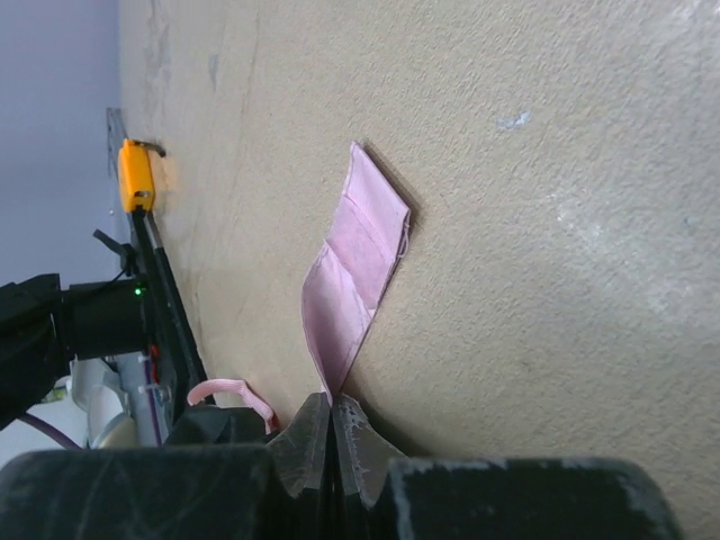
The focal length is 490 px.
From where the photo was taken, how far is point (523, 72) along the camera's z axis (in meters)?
0.085

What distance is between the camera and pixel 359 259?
135 millimetres

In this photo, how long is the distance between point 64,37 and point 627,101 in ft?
1.953

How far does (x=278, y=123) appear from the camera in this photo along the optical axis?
0.577 ft

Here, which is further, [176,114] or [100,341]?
[100,341]

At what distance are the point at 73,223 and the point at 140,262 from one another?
0.947ft

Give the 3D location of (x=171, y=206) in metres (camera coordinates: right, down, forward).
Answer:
(-0.139, -0.047, 0.355)

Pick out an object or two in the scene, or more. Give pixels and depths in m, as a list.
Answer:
- umbrella (357, 271): 0.137 m

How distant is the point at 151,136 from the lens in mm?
400

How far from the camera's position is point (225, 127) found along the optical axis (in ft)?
0.747

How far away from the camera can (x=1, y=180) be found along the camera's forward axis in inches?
22.02

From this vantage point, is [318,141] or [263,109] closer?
[318,141]

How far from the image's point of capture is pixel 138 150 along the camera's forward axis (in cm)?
41.1

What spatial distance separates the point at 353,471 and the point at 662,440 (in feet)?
0.154

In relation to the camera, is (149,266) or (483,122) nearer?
(483,122)

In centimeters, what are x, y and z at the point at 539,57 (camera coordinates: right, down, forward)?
(3.0, -3.5, 8.3)

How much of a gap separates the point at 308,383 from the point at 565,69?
0.131m

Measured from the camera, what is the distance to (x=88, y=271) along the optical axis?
699 millimetres
